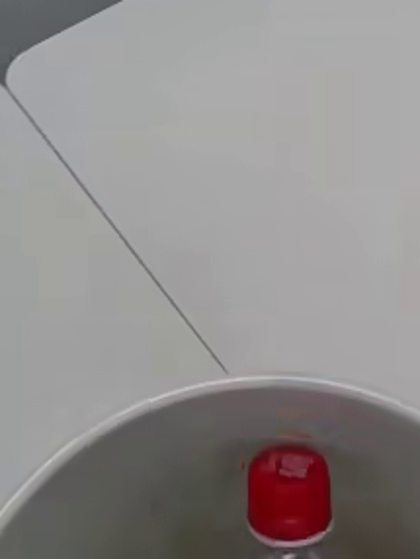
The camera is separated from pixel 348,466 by 11.9 in.
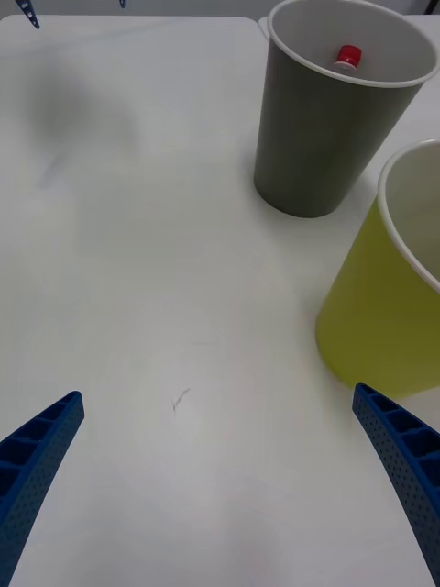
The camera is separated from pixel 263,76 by 30.5 in.
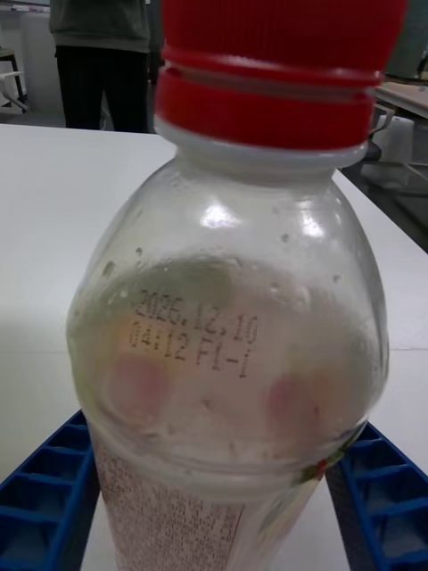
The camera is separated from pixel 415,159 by 99.2 in.
